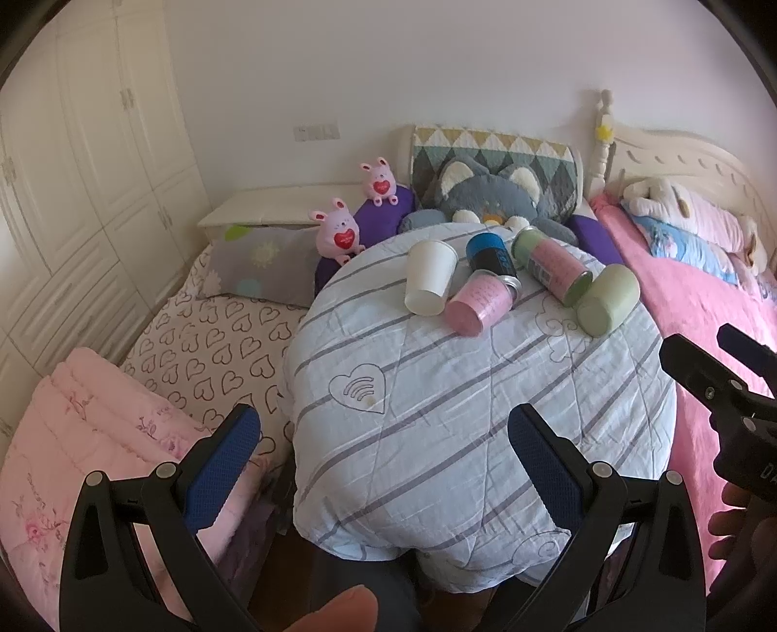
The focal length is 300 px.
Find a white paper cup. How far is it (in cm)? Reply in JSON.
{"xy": [430, 284], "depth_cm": 36.4}
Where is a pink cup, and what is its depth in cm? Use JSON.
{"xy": [479, 304], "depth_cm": 33.5}
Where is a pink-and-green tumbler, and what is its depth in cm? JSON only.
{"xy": [554, 265], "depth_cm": 37.8}
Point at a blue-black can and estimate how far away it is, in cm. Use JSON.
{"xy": [491, 253], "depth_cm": 39.0}
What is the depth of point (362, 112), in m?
1.13
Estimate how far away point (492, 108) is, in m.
0.96
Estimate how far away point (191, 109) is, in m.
1.22
